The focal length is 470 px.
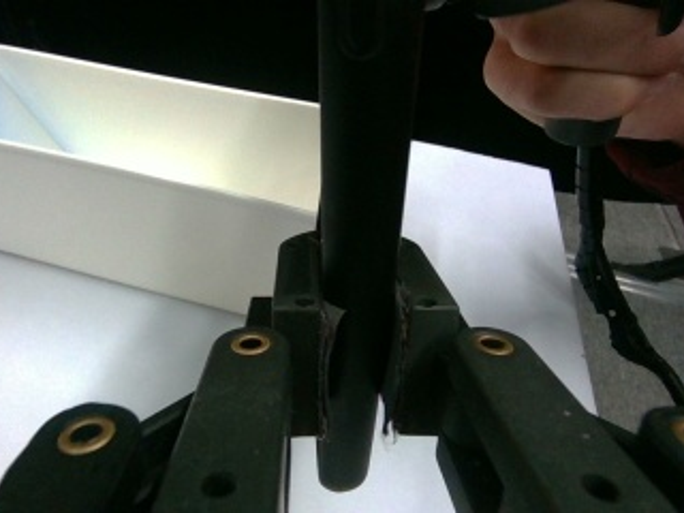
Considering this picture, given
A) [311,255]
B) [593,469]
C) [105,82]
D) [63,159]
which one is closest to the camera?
[593,469]

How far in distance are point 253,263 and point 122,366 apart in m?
0.09

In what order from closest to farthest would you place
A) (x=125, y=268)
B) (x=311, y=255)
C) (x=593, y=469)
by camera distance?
(x=593, y=469)
(x=311, y=255)
(x=125, y=268)

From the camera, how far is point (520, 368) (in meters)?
0.07

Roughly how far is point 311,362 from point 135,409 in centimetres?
18.2

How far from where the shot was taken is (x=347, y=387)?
9.1 centimetres

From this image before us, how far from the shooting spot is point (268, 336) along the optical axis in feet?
0.24

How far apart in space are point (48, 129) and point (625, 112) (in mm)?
337

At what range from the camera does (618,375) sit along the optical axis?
114.0cm

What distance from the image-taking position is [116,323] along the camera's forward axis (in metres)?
0.26

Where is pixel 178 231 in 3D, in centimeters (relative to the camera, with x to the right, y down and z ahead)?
(-8.2, -1.2, 22.5)

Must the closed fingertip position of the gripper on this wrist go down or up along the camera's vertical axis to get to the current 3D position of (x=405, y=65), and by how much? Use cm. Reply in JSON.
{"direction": "up", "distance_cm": 3.3}

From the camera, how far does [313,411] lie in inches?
3.22

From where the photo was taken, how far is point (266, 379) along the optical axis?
0.06 m

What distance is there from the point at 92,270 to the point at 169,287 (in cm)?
5.0

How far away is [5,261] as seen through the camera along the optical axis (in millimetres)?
274

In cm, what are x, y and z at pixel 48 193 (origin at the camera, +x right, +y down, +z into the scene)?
(-15.1, -3.2, 22.5)

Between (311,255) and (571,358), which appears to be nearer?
(311,255)

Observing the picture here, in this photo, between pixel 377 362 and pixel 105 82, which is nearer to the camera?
pixel 377 362

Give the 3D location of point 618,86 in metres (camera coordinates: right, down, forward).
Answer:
(0.094, -0.058, 0.166)

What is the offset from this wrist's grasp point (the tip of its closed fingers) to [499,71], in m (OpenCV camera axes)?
(0.059, -0.077, 0.066)

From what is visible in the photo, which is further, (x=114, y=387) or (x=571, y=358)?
(x=571, y=358)

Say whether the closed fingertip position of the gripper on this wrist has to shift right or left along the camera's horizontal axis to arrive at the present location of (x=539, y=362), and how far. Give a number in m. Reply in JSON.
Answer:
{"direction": "right", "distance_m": 0.030}

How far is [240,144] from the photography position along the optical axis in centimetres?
29.0

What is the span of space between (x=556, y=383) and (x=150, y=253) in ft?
0.73

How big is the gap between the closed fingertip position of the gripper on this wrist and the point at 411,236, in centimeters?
23.8
